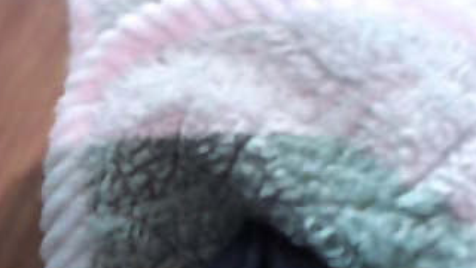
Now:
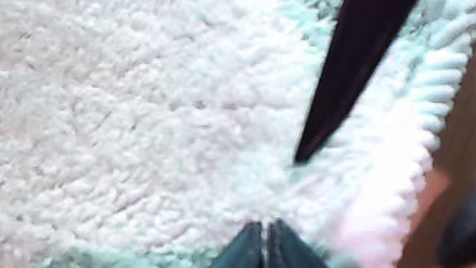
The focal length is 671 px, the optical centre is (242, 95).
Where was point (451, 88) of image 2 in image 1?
out of view
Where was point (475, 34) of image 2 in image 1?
out of view
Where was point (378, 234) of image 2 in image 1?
out of view
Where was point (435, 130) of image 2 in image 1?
out of view
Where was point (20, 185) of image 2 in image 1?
out of view
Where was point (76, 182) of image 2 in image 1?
out of view
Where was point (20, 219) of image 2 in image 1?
out of view
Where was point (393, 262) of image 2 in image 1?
out of view
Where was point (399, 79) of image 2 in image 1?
out of view
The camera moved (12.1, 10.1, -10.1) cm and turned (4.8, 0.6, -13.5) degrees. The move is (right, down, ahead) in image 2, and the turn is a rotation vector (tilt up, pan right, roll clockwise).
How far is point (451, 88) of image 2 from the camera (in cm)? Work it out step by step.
Same point in image 1: out of view, so can't triangulate
Depth ≈ 17.2 cm
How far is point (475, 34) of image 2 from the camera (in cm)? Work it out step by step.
Same point in image 1: out of view, so can't triangulate
Depth ≈ 18.4 cm
